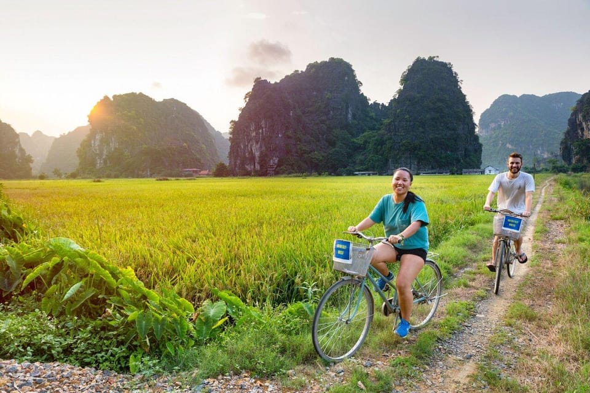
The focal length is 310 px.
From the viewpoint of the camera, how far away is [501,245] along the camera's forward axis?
3812 millimetres

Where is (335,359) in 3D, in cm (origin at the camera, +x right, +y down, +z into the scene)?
(29, 119, 225)

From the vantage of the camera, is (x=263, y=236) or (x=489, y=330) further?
(x=263, y=236)

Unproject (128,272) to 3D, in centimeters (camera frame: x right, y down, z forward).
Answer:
(-125, 57, 233)

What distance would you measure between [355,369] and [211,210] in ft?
20.6

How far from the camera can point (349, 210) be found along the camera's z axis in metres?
7.38

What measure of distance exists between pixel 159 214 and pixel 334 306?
18.0 feet

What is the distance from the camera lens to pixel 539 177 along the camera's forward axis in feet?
109

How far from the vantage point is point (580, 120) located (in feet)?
181

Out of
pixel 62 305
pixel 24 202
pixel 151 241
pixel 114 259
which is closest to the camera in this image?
pixel 62 305

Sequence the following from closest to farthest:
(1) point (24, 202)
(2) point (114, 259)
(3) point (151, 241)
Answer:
1. (2) point (114, 259)
2. (3) point (151, 241)
3. (1) point (24, 202)

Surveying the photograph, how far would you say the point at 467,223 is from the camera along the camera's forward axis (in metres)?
7.74

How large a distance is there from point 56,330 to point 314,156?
72.2 m

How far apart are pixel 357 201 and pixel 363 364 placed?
293 inches

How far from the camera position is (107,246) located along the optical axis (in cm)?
422

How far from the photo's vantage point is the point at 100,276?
230 centimetres

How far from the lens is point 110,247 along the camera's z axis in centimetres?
422

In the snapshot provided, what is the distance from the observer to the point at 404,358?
2.29 metres

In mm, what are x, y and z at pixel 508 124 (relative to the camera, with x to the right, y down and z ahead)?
(50467, -16919, 73312)

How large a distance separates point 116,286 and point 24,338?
565 mm

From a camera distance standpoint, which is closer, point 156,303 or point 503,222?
point 156,303

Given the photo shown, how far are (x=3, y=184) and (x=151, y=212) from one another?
290cm

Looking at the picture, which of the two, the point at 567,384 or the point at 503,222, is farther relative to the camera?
the point at 503,222
